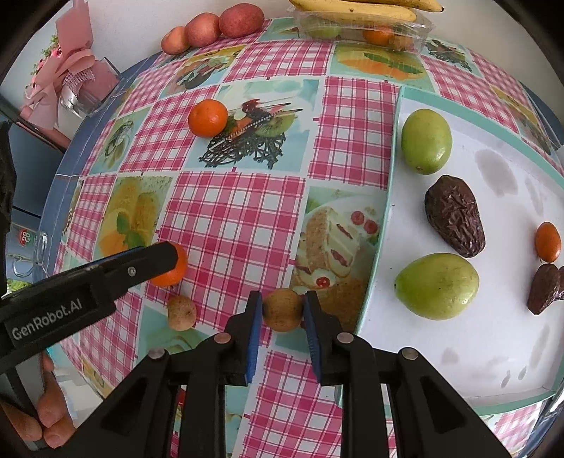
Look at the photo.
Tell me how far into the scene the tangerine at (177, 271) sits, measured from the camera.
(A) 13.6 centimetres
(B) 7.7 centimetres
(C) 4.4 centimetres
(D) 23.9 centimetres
(A)
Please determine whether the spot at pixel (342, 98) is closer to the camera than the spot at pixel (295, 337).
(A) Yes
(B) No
(B)
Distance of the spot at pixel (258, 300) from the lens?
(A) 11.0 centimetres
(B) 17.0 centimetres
(A)
